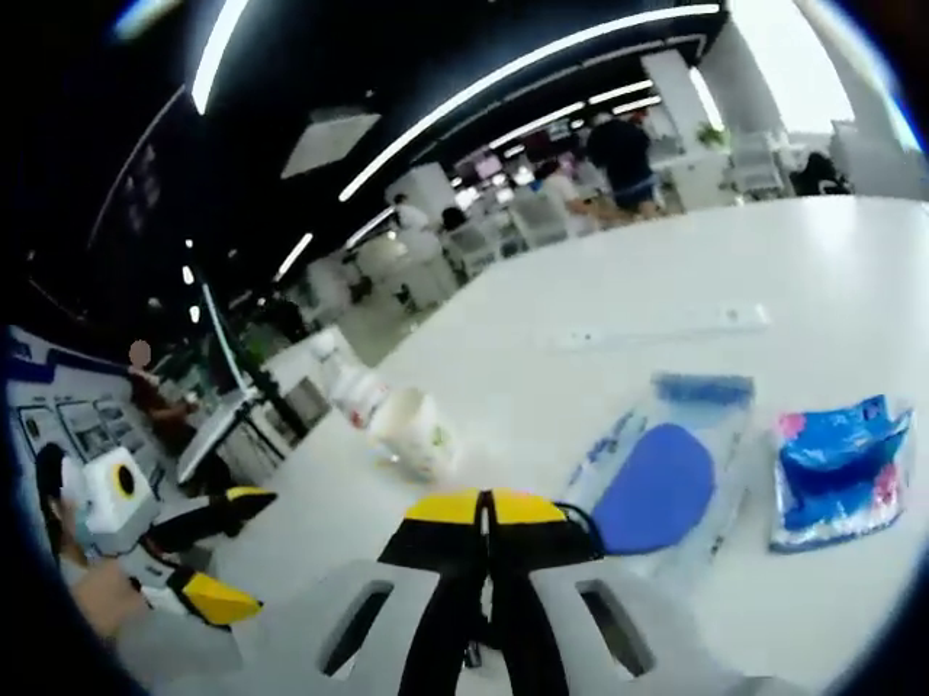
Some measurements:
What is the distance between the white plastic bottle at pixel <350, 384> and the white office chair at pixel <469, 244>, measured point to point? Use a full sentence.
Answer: From the white plastic bottle at pixel <350, 384> to the white office chair at pixel <469, 244> it is 306.6 centimeters.
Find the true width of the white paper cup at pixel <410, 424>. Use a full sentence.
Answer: The estimated width of the white paper cup at pixel <410, 424> is 5.7 centimeters.
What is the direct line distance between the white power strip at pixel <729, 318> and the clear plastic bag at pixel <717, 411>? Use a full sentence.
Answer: The actual distance between the white power strip at pixel <729, 318> and the clear plastic bag at pixel <717, 411> is close to 16.4 centimeters.
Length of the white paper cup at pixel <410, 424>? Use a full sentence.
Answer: The estimate for the length of the white paper cup at pixel <410, 424> is 10.0 centimeters.
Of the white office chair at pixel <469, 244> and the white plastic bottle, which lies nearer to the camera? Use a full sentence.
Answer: Comparing how far the white office chair at pixel <469, 244> and the white plastic bottle are from the camera, the nearer is the white plastic bottle.
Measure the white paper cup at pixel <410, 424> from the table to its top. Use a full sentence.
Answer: In this pose, the height of the white paper cup at pixel <410, 424> is 8.0 centimeters.
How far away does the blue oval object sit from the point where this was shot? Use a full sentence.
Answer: The distance between the lens and the blue oval object is 16.5 centimeters.
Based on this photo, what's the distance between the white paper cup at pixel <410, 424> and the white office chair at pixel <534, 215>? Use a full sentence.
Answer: The actual distance between the white paper cup at pixel <410, 424> and the white office chair at pixel <534, 215> is close to 262.0 centimeters.
